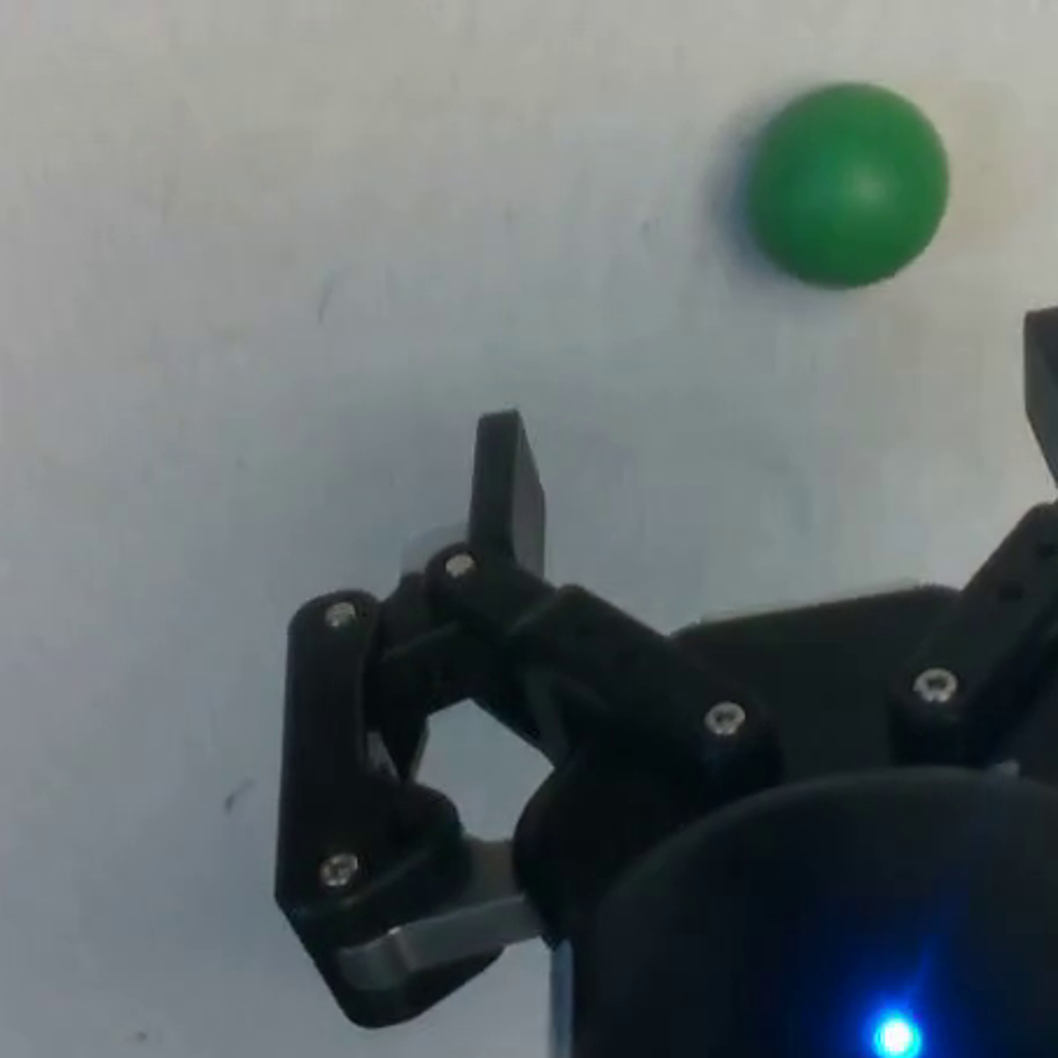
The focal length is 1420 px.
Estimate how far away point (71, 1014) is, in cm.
51.5
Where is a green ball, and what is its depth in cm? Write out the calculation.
Position in the image: (846, 192)
Edges: (847, 85), (847, 286)
Size in pixels = 286 - 85 = 201 px
True size: about 4.1 cm
Depth = focal length * true size / size in pixels = 1420 * 4.1 / 201 = 29.0 cm
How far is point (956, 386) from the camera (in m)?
0.366
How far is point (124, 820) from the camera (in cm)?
46.0
